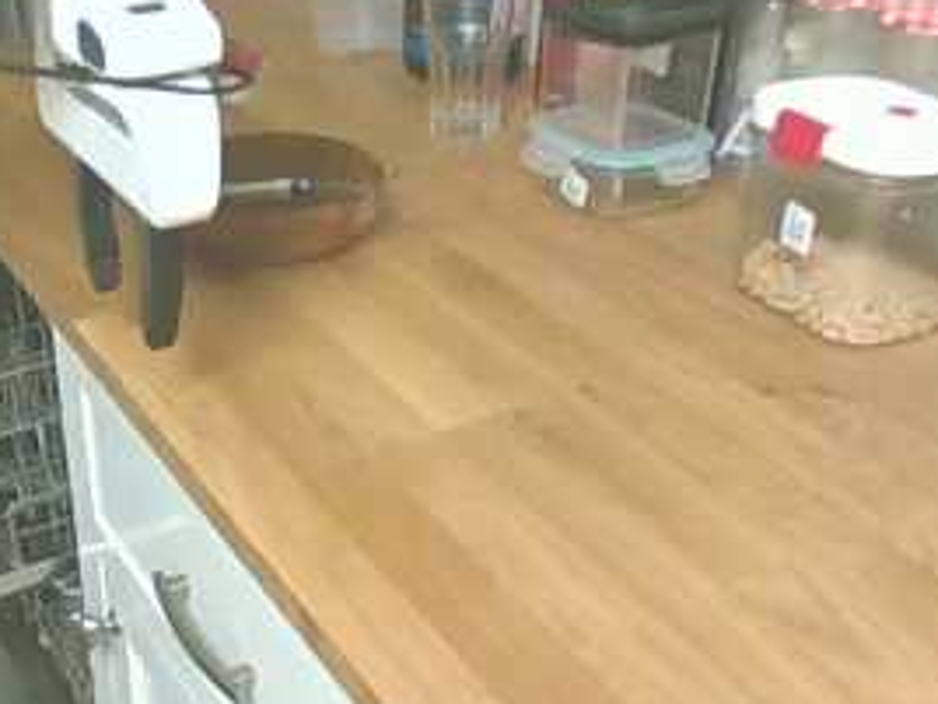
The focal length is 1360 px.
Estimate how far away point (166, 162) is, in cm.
71.1
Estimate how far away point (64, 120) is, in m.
0.829
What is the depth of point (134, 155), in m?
0.733
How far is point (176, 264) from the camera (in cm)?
79.0
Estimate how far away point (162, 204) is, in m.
0.719
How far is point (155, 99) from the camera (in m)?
0.703
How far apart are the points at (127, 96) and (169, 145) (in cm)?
3.3
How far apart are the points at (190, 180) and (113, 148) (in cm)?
6.5
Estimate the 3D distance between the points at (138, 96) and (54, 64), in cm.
15.3
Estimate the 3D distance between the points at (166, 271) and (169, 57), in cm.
13.9
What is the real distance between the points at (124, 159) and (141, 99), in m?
0.057
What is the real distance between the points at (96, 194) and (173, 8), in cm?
16.8
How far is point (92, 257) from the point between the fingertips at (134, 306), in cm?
4.6
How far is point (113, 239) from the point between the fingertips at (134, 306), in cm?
5.0
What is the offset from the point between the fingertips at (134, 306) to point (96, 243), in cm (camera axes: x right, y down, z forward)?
-2.6, -4.1, 1.4
